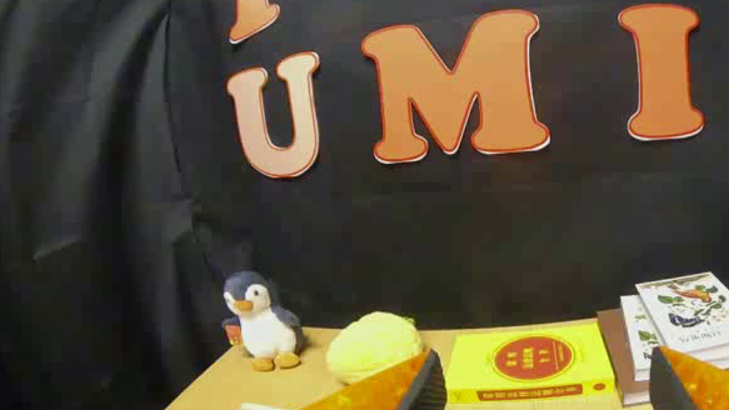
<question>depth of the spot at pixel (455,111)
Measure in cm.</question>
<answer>Approx. 79.4 centimeters.</answer>
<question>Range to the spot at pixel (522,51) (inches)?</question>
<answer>Approx. 27.9 inches.</answer>
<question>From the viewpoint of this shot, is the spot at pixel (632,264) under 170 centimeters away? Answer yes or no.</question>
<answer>Yes.</answer>
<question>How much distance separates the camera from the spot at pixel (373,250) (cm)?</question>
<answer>Approx. 95.6 centimeters.</answer>
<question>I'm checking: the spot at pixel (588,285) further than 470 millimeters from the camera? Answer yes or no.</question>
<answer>Yes.</answer>
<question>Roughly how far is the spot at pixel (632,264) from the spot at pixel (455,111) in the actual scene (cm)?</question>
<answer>Approx. 51.5 centimeters.</answer>
